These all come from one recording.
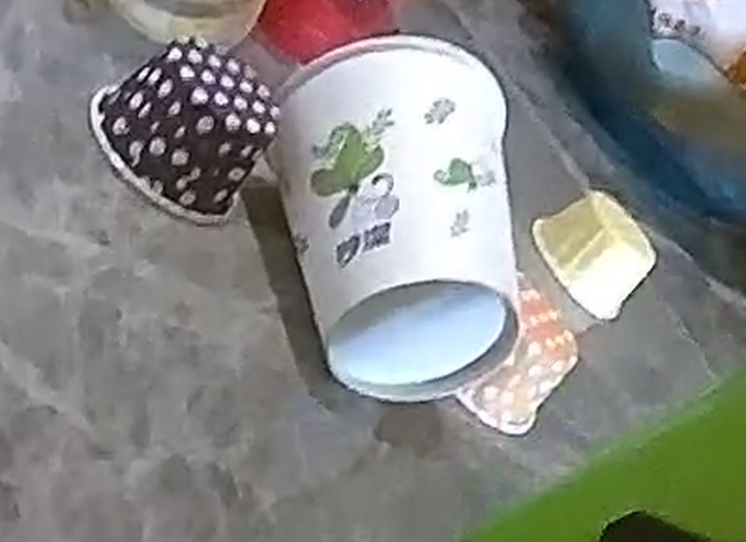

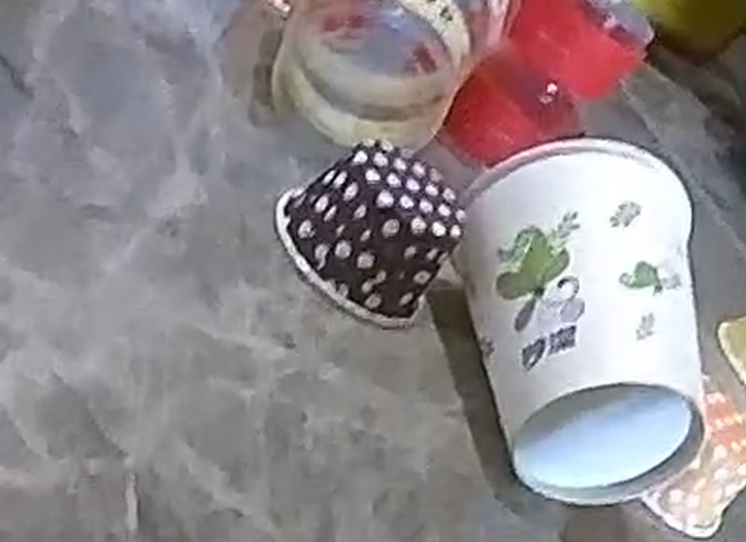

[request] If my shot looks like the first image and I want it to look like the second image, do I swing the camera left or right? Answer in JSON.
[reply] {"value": "left"}
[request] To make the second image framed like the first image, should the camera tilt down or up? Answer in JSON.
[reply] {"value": "down"}
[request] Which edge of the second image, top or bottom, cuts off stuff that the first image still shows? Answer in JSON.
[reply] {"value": "bottom"}
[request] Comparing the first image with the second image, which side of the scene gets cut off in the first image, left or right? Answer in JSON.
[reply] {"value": "left"}
